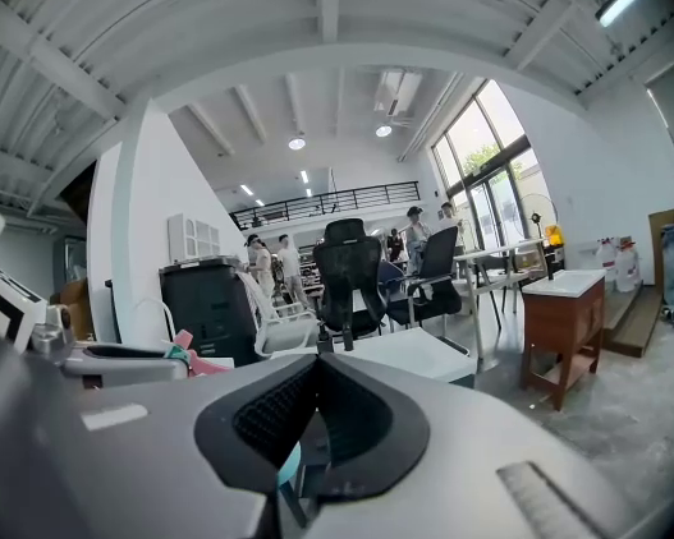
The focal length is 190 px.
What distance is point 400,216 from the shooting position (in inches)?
251.33

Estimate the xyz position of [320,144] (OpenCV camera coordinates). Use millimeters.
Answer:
(-517, -4381, 5981)

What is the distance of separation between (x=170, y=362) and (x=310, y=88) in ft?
21.135

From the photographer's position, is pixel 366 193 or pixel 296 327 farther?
pixel 366 193

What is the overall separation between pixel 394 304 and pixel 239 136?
23.887 ft

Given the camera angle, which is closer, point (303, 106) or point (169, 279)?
point (169, 279)

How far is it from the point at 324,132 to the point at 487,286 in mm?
6943

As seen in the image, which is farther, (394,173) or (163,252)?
(394,173)

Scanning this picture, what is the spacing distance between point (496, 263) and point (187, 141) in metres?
8.116

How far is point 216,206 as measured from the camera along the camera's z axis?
3.522 m

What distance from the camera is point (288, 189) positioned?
20.766 ft

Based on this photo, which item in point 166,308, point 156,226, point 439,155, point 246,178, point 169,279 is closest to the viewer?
point 166,308

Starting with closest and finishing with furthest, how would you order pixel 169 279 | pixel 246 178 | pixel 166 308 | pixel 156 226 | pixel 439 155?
pixel 166 308 → pixel 169 279 → pixel 156 226 → pixel 439 155 → pixel 246 178

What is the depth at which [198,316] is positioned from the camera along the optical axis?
1083mm

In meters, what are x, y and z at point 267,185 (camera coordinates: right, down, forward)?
(-2.421, -2.979, 6.178)

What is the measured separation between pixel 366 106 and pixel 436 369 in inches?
266.59

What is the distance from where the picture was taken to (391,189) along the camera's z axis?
639.9 cm

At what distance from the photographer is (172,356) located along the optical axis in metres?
0.123

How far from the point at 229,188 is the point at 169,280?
6134 mm

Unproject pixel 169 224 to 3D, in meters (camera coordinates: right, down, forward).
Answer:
(-2.307, -0.611, 2.051)

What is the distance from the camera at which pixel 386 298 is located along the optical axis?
1685mm

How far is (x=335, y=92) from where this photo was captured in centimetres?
426.2

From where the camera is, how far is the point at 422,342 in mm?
725
